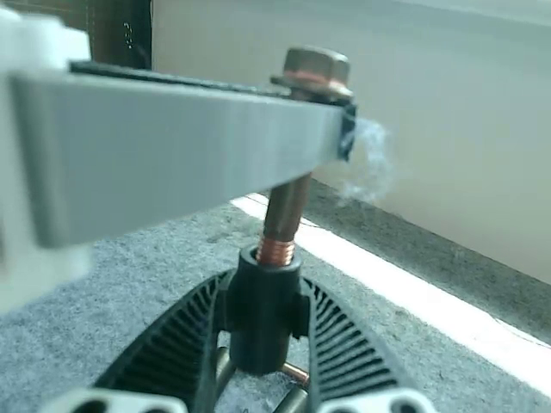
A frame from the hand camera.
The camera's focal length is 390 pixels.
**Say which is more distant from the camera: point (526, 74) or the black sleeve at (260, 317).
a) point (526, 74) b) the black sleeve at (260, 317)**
a) point (526, 74)

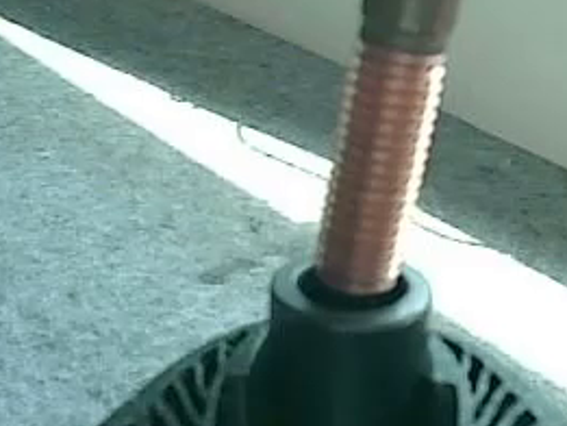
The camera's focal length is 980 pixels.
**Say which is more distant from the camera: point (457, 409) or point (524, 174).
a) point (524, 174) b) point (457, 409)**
a) point (524, 174)

